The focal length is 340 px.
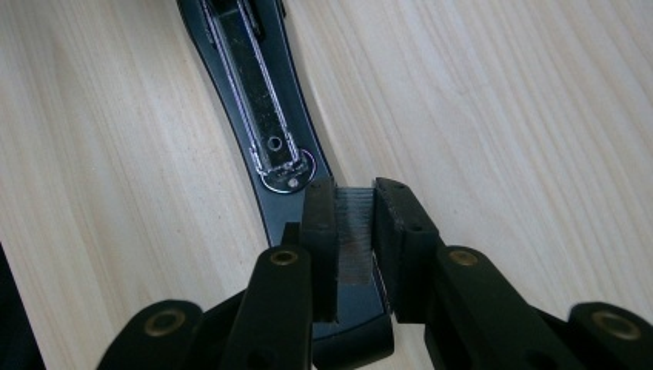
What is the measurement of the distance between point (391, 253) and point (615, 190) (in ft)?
0.564

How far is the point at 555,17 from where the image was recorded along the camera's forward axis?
183 mm

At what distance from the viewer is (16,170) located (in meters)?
0.187

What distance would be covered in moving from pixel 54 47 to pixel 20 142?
0.188 feet

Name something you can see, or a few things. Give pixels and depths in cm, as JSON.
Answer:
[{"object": "bright metal staple channel", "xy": [254, 93], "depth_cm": 16.0}]

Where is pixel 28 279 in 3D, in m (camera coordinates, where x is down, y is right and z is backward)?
(0.052, -0.165, -0.184)

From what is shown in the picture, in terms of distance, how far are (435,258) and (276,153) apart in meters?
0.107

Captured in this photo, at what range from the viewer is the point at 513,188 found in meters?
0.181

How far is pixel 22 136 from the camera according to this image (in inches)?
7.37

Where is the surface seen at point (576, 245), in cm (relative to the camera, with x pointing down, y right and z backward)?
(3.2, 13.6, -17.9)

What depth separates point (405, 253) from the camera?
0.247 feet

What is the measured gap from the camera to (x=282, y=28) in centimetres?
17.0

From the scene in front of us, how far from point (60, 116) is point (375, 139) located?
17.7cm

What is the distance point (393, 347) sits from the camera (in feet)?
0.560

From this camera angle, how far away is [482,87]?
0.183m
